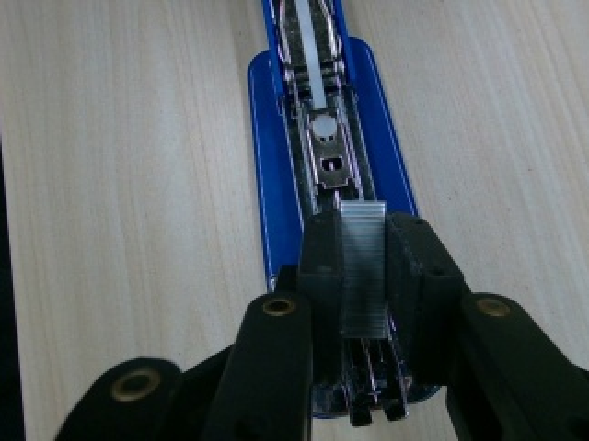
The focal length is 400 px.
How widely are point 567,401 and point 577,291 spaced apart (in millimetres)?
113

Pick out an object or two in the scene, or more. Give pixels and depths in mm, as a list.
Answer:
- stapler (271, 184): 143 mm

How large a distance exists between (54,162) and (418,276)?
0.503 feet

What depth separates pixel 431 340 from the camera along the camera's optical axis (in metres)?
0.07

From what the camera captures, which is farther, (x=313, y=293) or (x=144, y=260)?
(x=144, y=260)

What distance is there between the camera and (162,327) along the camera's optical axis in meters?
0.15

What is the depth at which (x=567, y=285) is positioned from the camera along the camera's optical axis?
13.7 cm

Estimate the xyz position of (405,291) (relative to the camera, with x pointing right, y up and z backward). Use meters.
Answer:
(0.023, -0.014, -0.079)

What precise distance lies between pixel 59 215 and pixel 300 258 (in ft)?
0.40

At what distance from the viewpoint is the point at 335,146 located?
121 millimetres

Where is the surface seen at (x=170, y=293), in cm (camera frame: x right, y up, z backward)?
(-4.5, -2.7, -15.2)

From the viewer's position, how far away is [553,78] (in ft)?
0.49

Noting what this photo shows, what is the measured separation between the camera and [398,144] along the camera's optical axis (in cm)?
14.4

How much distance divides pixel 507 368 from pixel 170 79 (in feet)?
0.52

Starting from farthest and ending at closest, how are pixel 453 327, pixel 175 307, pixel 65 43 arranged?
pixel 65 43
pixel 175 307
pixel 453 327

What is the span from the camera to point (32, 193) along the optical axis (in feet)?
0.54

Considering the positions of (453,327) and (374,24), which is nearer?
(453,327)

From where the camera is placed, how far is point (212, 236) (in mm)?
154
